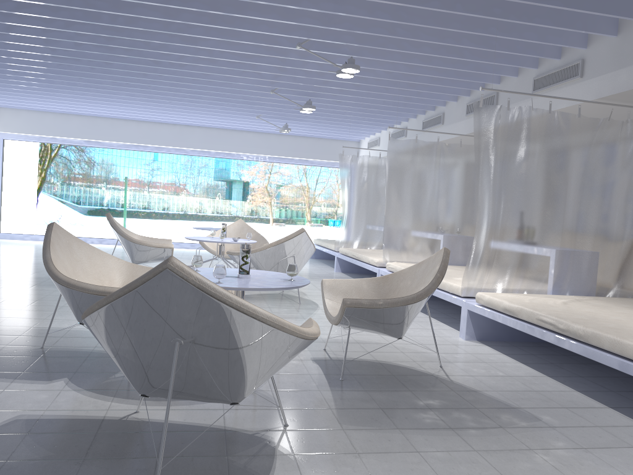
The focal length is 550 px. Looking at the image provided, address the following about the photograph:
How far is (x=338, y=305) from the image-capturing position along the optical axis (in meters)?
3.58

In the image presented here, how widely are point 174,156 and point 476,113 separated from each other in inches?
371

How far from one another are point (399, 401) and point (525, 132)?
8.48 ft

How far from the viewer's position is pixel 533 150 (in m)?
4.33

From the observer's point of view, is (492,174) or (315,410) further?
(492,174)

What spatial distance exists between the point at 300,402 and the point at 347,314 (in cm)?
56

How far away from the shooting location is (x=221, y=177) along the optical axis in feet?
41.8

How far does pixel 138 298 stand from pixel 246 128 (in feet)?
31.6

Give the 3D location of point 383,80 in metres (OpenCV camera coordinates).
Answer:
(0.79, -1.85, 6.46)

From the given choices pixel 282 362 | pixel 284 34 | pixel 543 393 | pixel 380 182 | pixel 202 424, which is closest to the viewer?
pixel 282 362

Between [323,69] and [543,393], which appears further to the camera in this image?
[323,69]

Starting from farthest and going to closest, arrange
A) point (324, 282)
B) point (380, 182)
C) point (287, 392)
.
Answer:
1. point (380, 182)
2. point (324, 282)
3. point (287, 392)

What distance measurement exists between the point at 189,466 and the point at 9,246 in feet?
28.3

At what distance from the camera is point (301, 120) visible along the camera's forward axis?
31.1 feet

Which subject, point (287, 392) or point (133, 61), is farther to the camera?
point (133, 61)

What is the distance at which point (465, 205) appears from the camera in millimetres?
6678

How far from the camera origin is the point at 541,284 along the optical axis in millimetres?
4457

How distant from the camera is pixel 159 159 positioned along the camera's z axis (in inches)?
490

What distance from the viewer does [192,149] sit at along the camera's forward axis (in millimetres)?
10953

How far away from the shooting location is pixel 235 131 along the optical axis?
11000mm

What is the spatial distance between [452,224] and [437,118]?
1752 millimetres

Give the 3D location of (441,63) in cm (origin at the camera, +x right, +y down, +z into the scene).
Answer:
(125, -174, 549)

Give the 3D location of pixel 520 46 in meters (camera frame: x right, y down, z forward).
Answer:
(1.82, -1.70, 4.89)
